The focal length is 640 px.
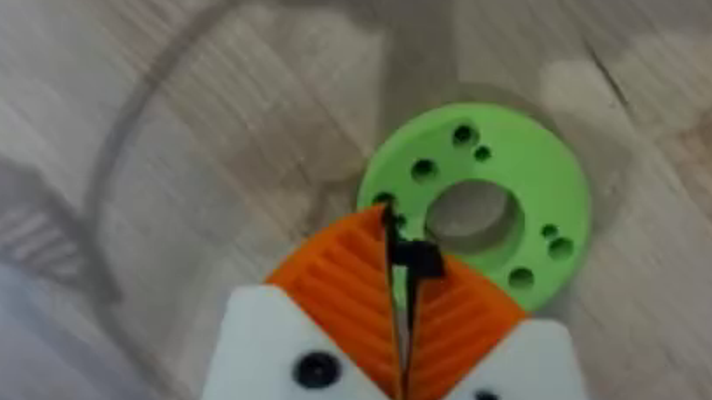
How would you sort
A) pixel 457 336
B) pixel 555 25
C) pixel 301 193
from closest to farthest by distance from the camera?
pixel 457 336 < pixel 555 25 < pixel 301 193

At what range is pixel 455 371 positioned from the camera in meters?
0.150

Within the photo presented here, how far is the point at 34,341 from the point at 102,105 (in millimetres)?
110

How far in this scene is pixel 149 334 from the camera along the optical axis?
0.276m

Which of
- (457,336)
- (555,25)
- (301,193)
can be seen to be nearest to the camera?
(457,336)

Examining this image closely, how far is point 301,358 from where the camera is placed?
0.143 m

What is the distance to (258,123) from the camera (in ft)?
0.807

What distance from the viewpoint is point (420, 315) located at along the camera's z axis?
16.8 cm

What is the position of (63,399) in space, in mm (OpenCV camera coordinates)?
(-128, 88, 288)

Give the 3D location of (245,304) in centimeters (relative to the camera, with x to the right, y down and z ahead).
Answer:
(-2.7, 2.6, 15.9)

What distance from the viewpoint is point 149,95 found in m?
0.244

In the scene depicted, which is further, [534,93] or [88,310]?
[88,310]

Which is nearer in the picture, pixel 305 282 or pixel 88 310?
pixel 305 282

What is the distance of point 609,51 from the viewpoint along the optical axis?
23.3 centimetres

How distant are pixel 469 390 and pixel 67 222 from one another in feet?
0.619

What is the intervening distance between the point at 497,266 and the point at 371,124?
72 millimetres

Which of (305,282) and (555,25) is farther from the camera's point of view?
(555,25)

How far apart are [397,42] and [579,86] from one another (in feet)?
0.230

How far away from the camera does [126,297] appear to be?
271 mm

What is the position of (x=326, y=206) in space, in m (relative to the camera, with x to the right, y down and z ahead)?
(-0.012, 0.003, 0.255)

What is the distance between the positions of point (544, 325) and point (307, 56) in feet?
0.431

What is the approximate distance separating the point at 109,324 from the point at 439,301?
0.542 feet

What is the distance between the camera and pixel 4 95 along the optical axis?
24.7cm
